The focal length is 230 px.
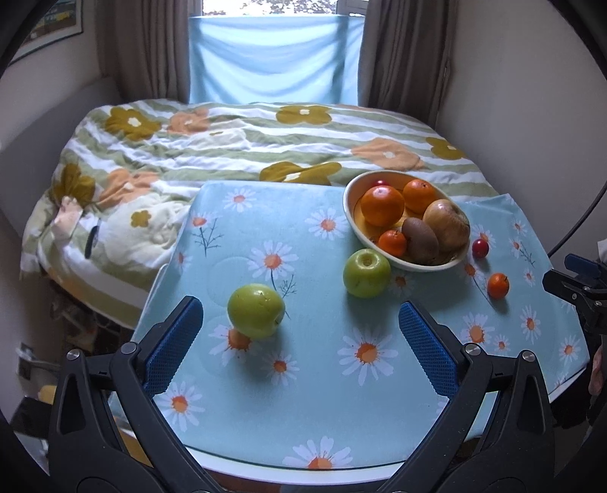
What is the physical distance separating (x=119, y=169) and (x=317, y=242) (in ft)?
2.89

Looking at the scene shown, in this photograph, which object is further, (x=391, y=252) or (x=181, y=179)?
(x=181, y=179)

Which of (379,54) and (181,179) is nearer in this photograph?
(181,179)

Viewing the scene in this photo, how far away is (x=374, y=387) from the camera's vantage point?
186 millimetres

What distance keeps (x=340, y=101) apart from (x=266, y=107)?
63.5 cm

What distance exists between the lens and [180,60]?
100.4 centimetres

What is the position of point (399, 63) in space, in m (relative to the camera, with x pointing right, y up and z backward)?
(0.593, 1.029, -1.061)

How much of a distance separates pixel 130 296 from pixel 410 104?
5.710 ft

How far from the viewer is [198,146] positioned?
2.768 feet

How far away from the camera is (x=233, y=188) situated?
14.88 inches

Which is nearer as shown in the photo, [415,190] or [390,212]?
[390,212]

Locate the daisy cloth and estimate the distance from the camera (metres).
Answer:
(323,379), 0.194 metres

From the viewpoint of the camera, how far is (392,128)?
1.01 meters

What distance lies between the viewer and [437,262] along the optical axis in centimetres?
27.8

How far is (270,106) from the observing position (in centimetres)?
106.6

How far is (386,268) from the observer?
231mm

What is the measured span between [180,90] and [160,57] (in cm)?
30.2

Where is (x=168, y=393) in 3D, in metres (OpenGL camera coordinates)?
(-0.136, -0.164, -0.166)
